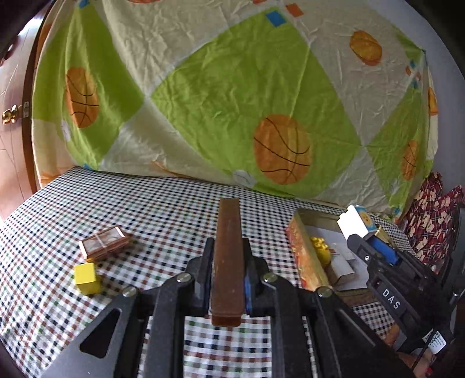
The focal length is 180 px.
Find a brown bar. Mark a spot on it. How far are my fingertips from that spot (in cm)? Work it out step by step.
Where the fingertips would meet: pixel (226, 245), depth ≈ 13.1 cm
Brown bar: pixel (226, 305), depth ≈ 6.7 cm
Ahead = object depth − fingertip depth = 6.7 − 13.1 = -6.4 cm
Right of the fingertips ≈ 0.0 cm
Down from the fingertips ≈ 1.1 cm
Total distance = √(ahead² + right² + down²) = √((-6.4)² + 0.0² + 1.1²) = 6.5 cm
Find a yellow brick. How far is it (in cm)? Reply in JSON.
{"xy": [86, 280], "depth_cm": 13.6}
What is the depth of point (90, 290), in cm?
13.9
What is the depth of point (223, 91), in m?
0.305
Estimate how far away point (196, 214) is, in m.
0.333
